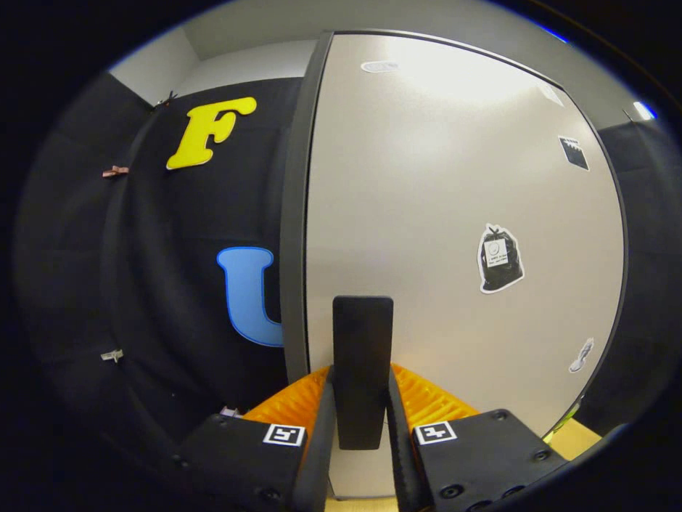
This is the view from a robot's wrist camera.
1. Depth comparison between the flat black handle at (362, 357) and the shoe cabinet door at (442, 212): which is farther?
The shoe cabinet door
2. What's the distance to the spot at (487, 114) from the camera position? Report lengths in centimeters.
14.3 centimetres
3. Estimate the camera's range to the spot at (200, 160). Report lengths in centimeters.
57.6 centimetres
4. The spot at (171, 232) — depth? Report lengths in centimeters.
56.1 centimetres
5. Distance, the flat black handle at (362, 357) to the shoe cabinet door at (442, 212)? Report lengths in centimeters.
11.1 centimetres
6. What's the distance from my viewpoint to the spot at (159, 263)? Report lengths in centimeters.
53.7 centimetres
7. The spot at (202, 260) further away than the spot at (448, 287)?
Yes
